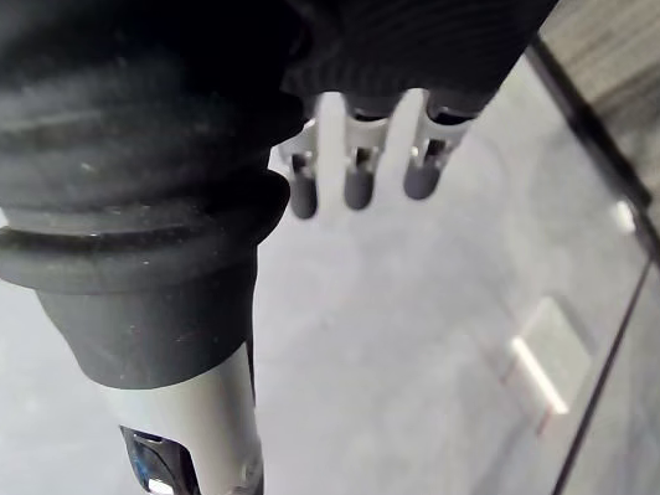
Operator: How far back is the spot at (627,206) relative to the spot at (396,39), as seen by the camera, in centimeters? Round it. Reply in plain English.
Robot: The spot at (627,206) is farther by 45 centimetres.
Operator: Find the distance between the spot at (242,463) and the camera. [centimeters] Round it. Reply in plain English.
Robot: 8 centimetres.
Operator: Tell me which of the spot at (340,11) and the spot at (577,120) sits nearer to the lens. Reply in plain English.
Robot: The spot at (340,11) is nearer the lens.
Operator: Distance of the spot at (137,408) from the lens, in centimeters? Round it. Reply in plain English.
Robot: I'd estimate 6 centimetres.
Operator: Please tell me the depth of the spot at (589,72) as seen from the camera. [centimeters] Round it. Reply in plain English.
Robot: It's about 51 centimetres away.
